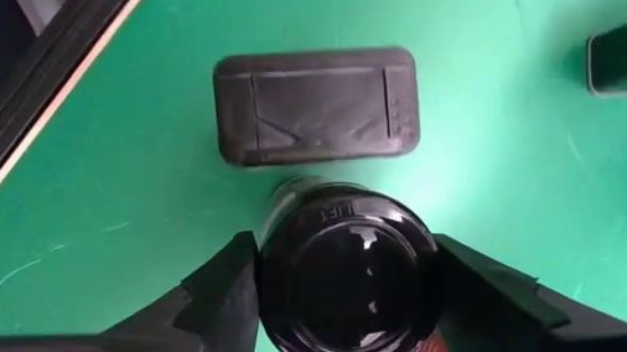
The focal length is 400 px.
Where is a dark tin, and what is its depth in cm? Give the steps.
Pixel: (315, 107)
Endpoints: (216, 112), (417, 100)
Size in the image = √((417 - 216)² + (112 - 100)²) = 201 px
Real size ≈ 5.4 cm
Depth = focal length × real size / size in the image = 400 × 5.4 / 201 = 10.7 cm
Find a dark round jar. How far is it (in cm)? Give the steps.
Pixel: (348, 275)
Endpoints: (259, 283), (432, 280)
Size in the image = √((432 - 259)² + (283 - 280)²) = 173 px
Real size ≈ 3.9 cm
Depth = focal length × real size / size in the image = 400 × 3.9 / 173 = 9.0 cm
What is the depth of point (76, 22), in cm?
17.3
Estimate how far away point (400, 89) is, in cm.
10.7
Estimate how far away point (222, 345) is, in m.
0.074
